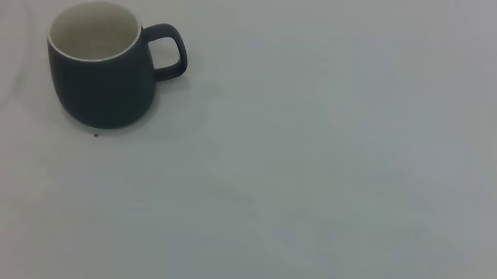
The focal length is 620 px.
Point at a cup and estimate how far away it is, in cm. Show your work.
Pixel: (104, 76)
Opposite edges: (87, 125), (132, 13)
Apparent span = √((132 − 87)² + (125 − 13)²) = 121 px
Actual span ≈ 11.1 cm
Distance = focal length × actual span ÷ apparent span = 620 × 11.1 ÷ 121 = 56.9 cm
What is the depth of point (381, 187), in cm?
57.2
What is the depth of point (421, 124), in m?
0.613
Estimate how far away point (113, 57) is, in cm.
52.3
